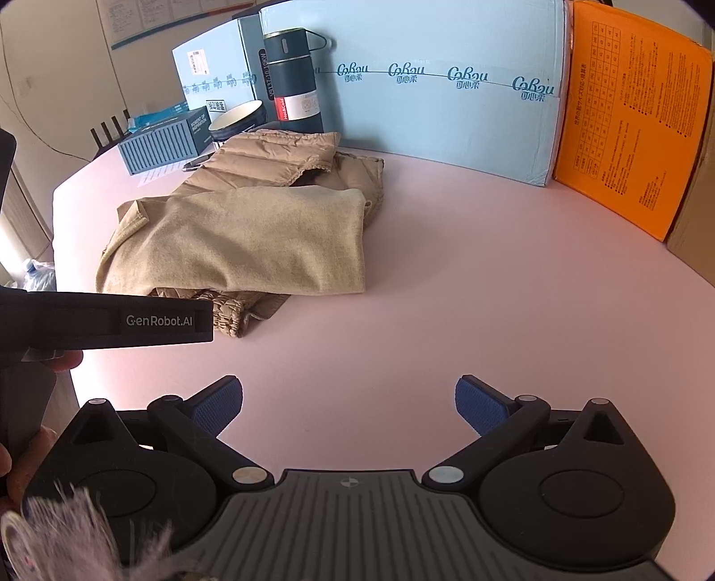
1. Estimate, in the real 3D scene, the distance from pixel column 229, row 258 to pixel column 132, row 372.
They're about 14.6cm apart.
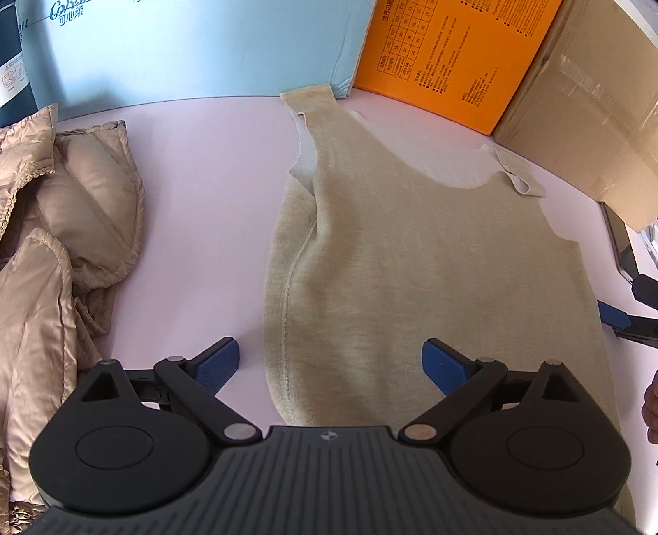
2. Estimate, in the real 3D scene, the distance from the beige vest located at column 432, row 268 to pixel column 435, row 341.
They're about 7.9cm apart.
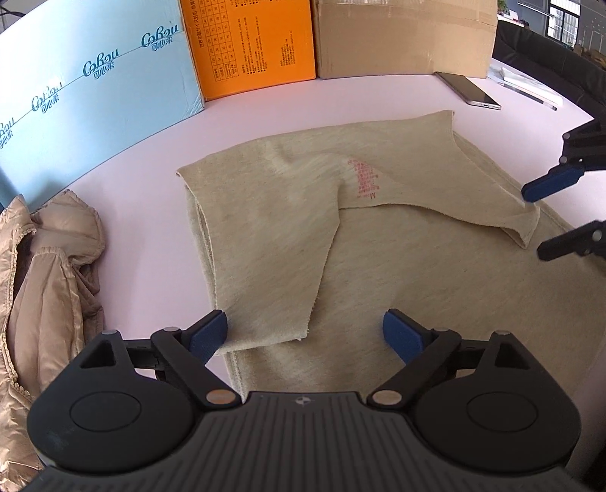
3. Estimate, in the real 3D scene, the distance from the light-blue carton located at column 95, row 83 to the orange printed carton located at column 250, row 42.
They're about 24.3cm apart.
